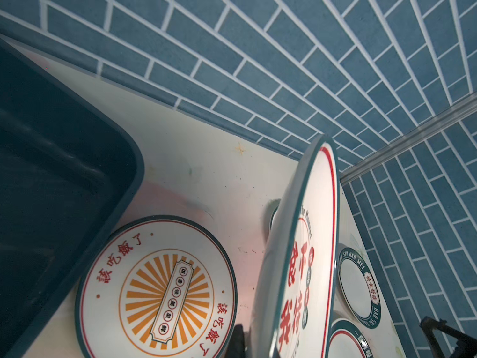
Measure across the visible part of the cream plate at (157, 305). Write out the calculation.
Real span ~ 17.9 cm
Opposite edges: (77, 299), (236, 299)
Span in the image = 236 - 77 = 159 px
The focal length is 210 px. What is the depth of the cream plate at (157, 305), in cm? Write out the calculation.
Depth = focal length * real span / span in the image = 210 * 17.9 / 159 = 23.6 cm
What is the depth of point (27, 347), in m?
0.131
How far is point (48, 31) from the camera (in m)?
0.282
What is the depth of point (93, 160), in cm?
24.7
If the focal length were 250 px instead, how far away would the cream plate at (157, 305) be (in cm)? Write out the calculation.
Depth = focal length * real span / span in the image = 250 * 17.9 / 159 = 28.1 cm
